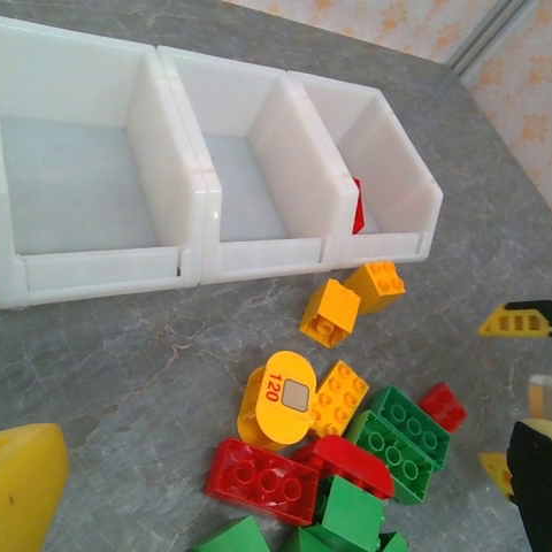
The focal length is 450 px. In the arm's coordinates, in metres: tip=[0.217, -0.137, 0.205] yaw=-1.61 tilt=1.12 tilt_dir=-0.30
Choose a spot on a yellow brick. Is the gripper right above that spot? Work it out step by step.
Yellow brick: at (377, 282)
Spot straight below the gripper: (110, 531)
Error right in the picture ≈ 0.172 m
Error up in the picture ≈ 0.189 m
Picture right, in the arm's axes = (cos(yaw), sin(yaw)) = (cos(-1.61), sin(-1.61)) = (-0.039, -0.999)
Picture up, in the arm's axes = (-sin(yaw), cos(yaw)) = (0.999, -0.039)
Move = error right × picture right + error up × picture up = 0.172 × (-0.039, -0.999) + 0.189 × (0.999, -0.039) = (0.182, -0.179) m
Target = tip + move = (0.217, -0.137) + (0.182, -0.179) = (0.399, -0.316) m
Distance to move = √(0.182² + (-0.179)²) = 0.255 m
Lined up (within 0.02 m)? 0.255 ≥ 0.02, so no
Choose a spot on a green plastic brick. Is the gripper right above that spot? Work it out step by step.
Green plastic brick: at (411, 468)
Spot straight below the gripper: (110, 531)
Error right in the picture ≈ 0.196 m
Error up in the picture ≈ 0.047 m
Picture right, in the arm's axes = (cos(yaw), sin(yaw)) = (cos(-1.61), sin(-1.61)) = (-0.039, -0.999)
Picture up, in the arm's axes = (-sin(yaw), cos(yaw)) = (0.999, -0.039)
Move = error right × picture right + error up × picture up = 0.196 × (-0.039, -0.999) + 0.047 × (0.999, -0.039) = (0.039, -0.198) m
Target = tip + move = (0.217, -0.137) + (0.039, -0.198) = (0.256, -0.335) m
Distance to move = √(0.039² + (-0.198)²) = 0.202 m
Lined up (within 0.02 m)? 0.202 ≥ 0.02, so no
